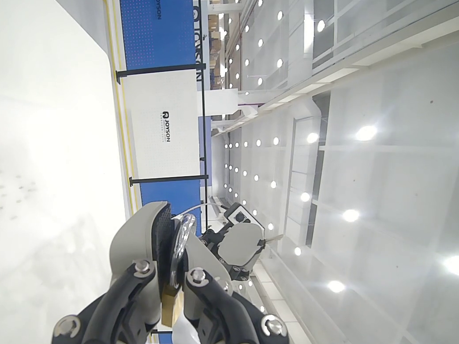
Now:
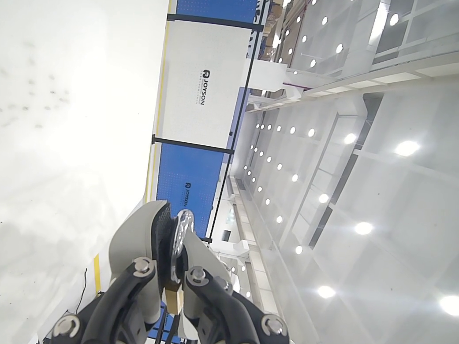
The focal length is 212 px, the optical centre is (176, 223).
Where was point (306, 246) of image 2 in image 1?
[304, 246]
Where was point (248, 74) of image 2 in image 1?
[203, 105]
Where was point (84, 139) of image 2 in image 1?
[56, 213]
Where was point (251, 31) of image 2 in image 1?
[196, 69]
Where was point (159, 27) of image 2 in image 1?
[107, 99]
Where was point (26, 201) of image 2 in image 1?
[13, 281]
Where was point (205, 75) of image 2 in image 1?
[164, 116]
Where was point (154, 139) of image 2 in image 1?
[131, 181]
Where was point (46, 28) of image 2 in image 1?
[5, 142]
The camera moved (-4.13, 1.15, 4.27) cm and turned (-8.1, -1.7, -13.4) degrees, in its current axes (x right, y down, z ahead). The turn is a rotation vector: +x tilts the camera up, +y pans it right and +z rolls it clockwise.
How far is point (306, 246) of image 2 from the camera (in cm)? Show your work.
In image 1: (304, 246)
Lens distortion: small
Corrected for the turn = (304, 246) rotated by (8.1, 1.7, 13.4) degrees = (305, 246)
Shift in x = 305 - 306 = -1 px, too small to triangulate
Depth ≈ 722.9 cm
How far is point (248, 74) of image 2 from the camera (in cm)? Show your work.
In image 1: (203, 105)
Lens distortion: too large to triangulate
Depth ≈ 246.0 cm
